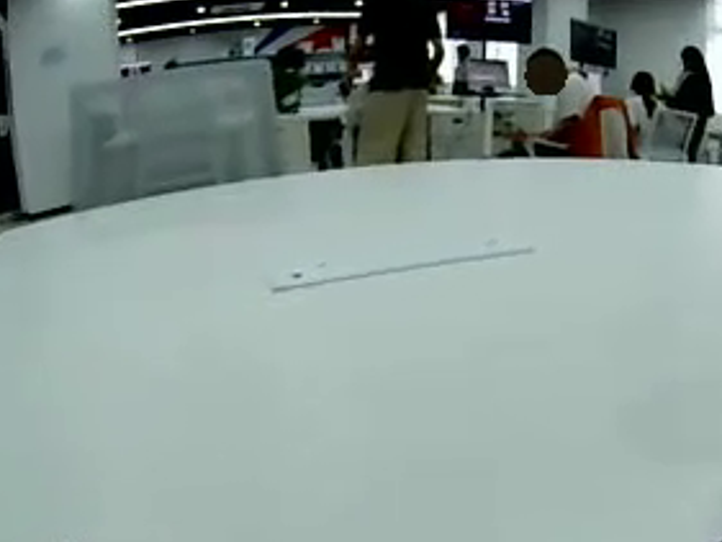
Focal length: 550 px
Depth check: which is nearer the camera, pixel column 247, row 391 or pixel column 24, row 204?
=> pixel column 247, row 391
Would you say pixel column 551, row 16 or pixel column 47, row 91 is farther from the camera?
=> pixel column 551, row 16
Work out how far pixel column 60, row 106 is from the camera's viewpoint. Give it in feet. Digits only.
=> 18
